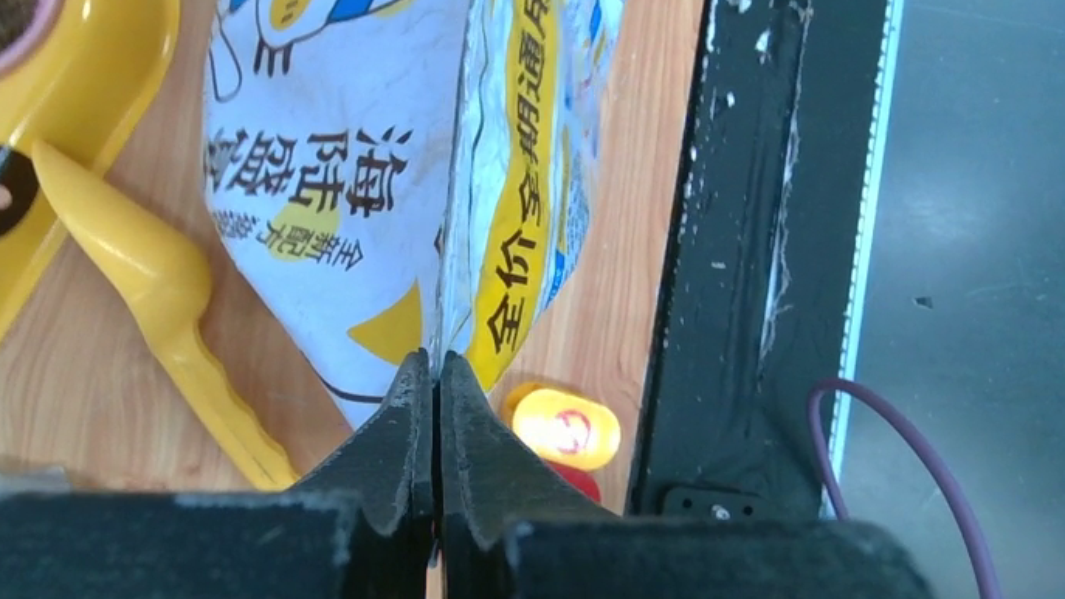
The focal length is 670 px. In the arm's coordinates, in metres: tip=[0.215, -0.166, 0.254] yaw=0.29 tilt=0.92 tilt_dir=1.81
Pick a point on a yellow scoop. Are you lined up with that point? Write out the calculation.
Yellow scoop: at (146, 256)
Spot straight below the gripper: (411, 329)
Offset right in the image ~ -0.132 m
Offset up in the image ~ 0.036 m
Image right, in the arm's axes = (cos(yaw), sin(yaw)) = (cos(0.29), sin(0.29)) = (0.958, 0.286)
Image up, in the arm's axes = (-sin(yaw), cos(yaw)) = (-0.286, 0.958)
Move = offset right * image right + offset up * image up = -0.132 * (0.958, 0.286) + 0.036 * (-0.286, 0.958) = (-0.137, -0.003) m
Goal = tip + move = (0.215, -0.166) + (-0.137, -0.003) = (0.078, -0.169) m
Length of the move = sqrt((-0.137)**2 + (-0.003)**2) = 0.137 m
Lined up (within 0.02 m)? 0.137 >= 0.02, so no
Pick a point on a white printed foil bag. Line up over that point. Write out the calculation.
White printed foil bag: at (411, 47)
Spot straight below the gripper: (411, 329)
Offset right in the image ~ -0.007 m
Offset up in the image ~ 0.082 m
Image right, in the arm's axes = (cos(yaw), sin(yaw)) = (cos(0.29), sin(0.29)) = (0.958, 0.286)
Image up, in the arm's axes = (-sin(yaw), cos(yaw)) = (-0.286, 0.958)
Move = offset right * image right + offset up * image up = -0.007 * (0.958, 0.286) + 0.082 * (-0.286, 0.958) = (-0.030, 0.077) m
Goal = tip + move = (0.215, -0.166) + (-0.030, 0.077) = (0.185, -0.089) m
Length of the move = sqrt((-0.030)**2 + 0.077**2) = 0.083 m
Already lined up (within 0.02 m)? 0.083 >= 0.02, so no
